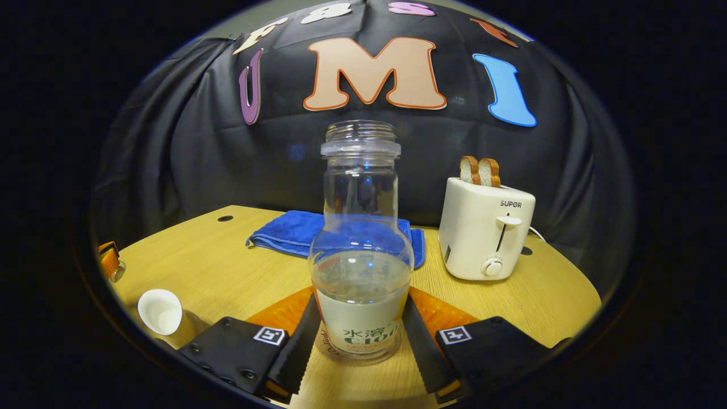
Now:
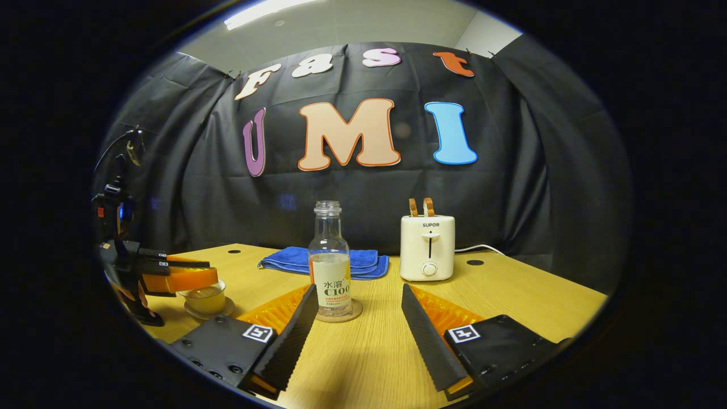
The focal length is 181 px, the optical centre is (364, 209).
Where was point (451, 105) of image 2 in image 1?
[503, 63]
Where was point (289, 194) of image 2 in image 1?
[292, 142]
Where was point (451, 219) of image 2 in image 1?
[531, 199]
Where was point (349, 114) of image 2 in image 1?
[376, 49]
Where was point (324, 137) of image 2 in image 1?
[340, 71]
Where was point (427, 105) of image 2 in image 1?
[475, 56]
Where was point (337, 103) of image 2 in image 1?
[358, 39]
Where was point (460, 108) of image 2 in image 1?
[513, 68]
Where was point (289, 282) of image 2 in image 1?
[287, 274]
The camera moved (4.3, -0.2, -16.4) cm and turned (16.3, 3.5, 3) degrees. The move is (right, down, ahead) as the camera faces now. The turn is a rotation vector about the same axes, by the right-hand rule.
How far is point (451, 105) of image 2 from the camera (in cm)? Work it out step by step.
Same point in image 1: (503, 63)
Lens distortion: too large to triangulate
Depth by eye ~ 54.7 cm
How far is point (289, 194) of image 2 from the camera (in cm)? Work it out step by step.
Same point in image 1: (292, 142)
Lens distortion: too large to triangulate
Depth by eye ~ 65.8 cm
